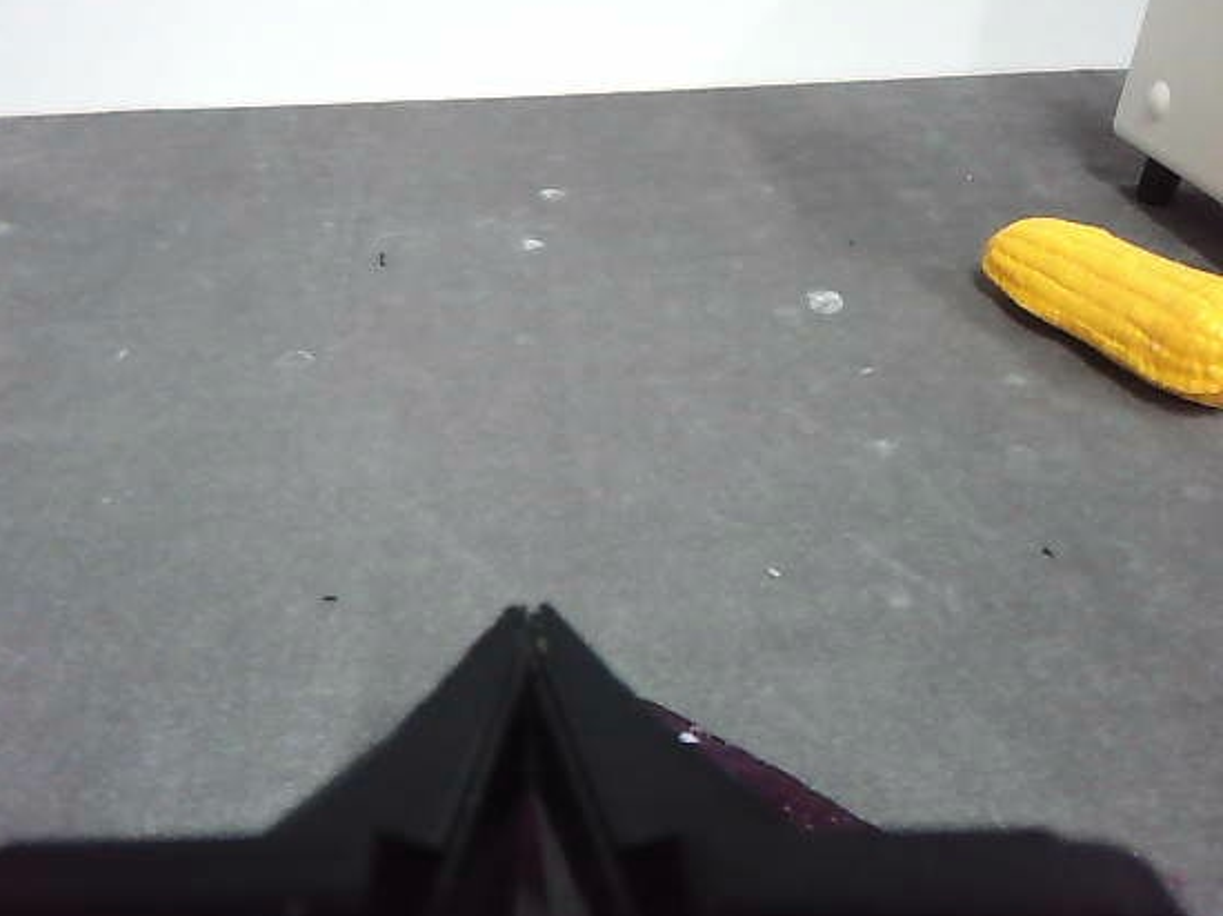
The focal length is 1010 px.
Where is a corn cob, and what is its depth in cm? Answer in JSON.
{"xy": [1146, 310], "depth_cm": 37.0}
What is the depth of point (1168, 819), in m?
0.235
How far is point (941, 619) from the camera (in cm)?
28.9
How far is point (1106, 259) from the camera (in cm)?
39.5
